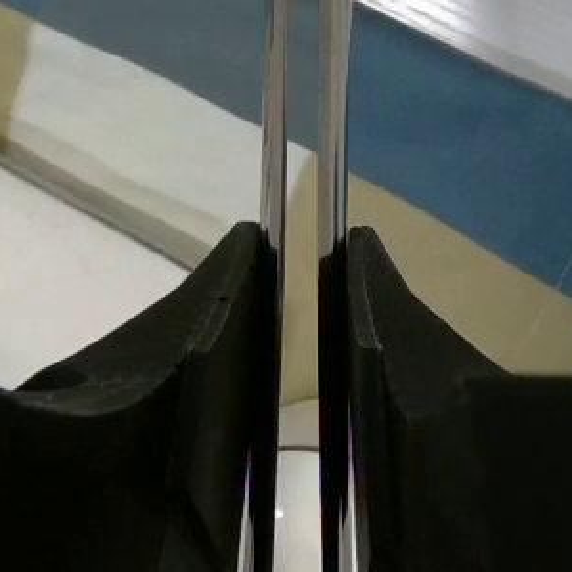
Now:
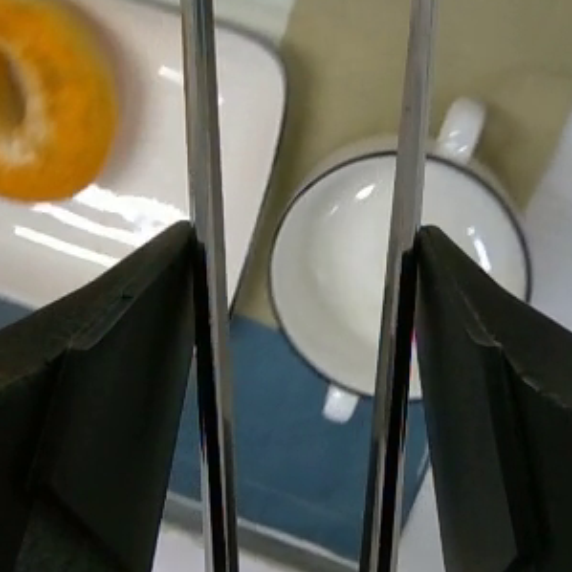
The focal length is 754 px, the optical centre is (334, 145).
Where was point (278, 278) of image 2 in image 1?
hidden
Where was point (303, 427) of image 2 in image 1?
out of view
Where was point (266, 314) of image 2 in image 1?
hidden
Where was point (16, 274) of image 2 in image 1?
out of view
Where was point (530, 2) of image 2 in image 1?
[513, 297]
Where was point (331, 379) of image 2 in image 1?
out of view
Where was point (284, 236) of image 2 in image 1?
hidden
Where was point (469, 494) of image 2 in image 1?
on the gripper
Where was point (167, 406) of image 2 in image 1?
on the gripper
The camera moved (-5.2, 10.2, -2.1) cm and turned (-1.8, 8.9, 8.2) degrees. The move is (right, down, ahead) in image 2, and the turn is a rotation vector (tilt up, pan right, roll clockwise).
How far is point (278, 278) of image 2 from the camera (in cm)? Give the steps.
In image 1: hidden, so can't triangulate
Estimated depth ≈ 31.2 cm
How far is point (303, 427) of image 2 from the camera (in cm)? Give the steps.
In image 1: out of view, so can't triangulate
Estimated depth ≈ 37.2 cm
